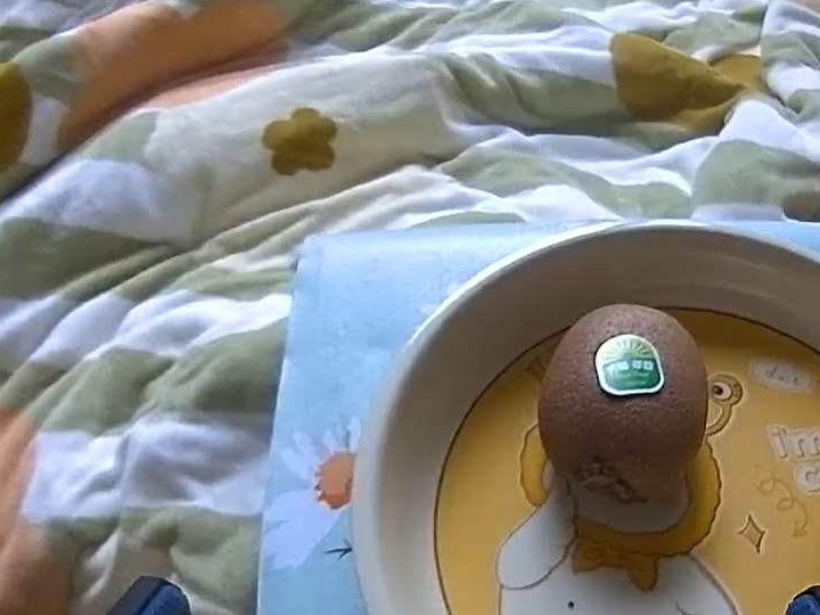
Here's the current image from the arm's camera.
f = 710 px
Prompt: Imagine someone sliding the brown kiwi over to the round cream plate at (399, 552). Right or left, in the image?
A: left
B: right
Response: A

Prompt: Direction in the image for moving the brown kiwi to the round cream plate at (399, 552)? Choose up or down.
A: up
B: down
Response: B

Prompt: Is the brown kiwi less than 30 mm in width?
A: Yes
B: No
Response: B

